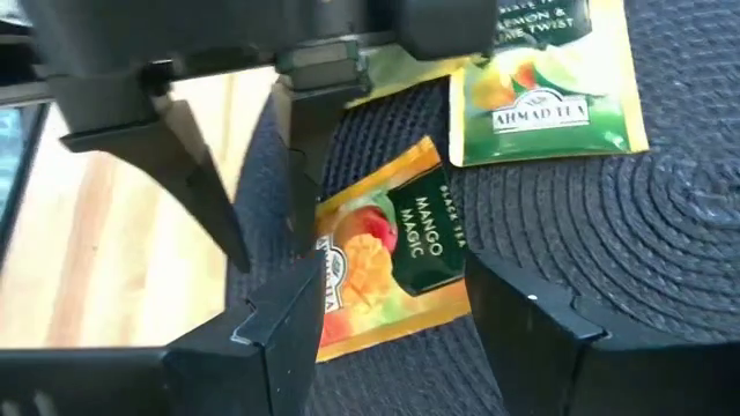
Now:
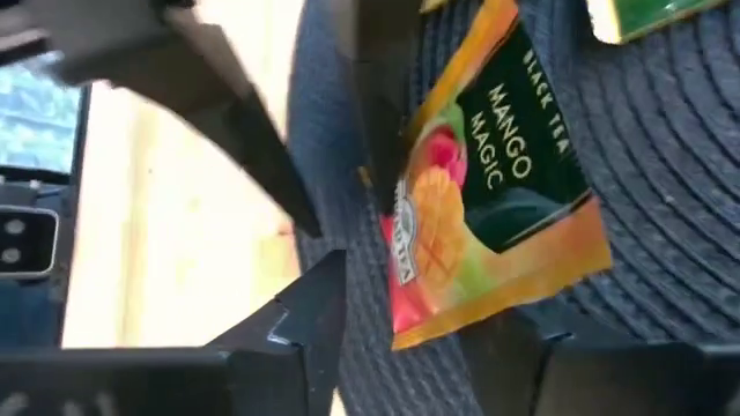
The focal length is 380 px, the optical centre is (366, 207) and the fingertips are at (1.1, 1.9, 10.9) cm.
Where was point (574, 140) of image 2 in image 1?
[467, 240]
